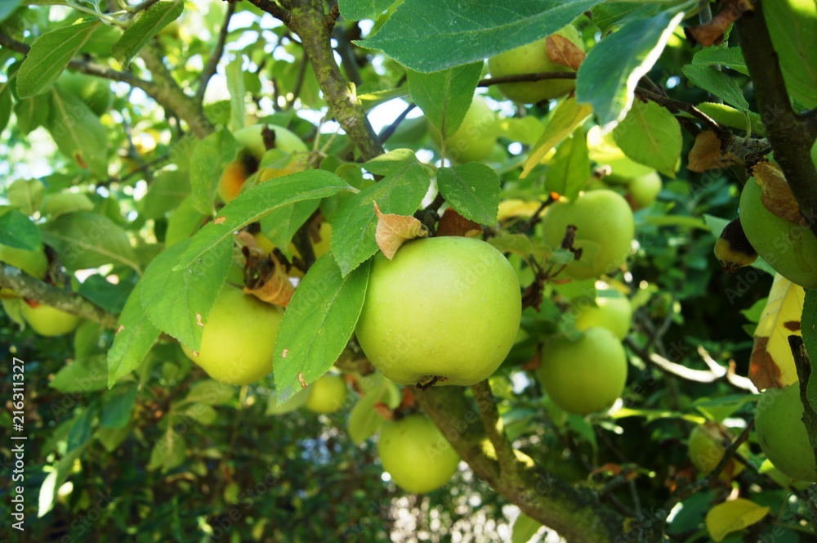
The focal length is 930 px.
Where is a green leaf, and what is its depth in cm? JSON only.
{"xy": [261, 207], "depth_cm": 41.8}
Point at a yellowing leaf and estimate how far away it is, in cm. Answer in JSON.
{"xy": [777, 336], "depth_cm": 48.7}
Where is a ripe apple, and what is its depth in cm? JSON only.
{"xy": [440, 311], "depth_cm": 41.7}
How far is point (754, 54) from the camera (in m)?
0.34
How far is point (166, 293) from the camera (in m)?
0.48
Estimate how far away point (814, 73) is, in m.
0.38
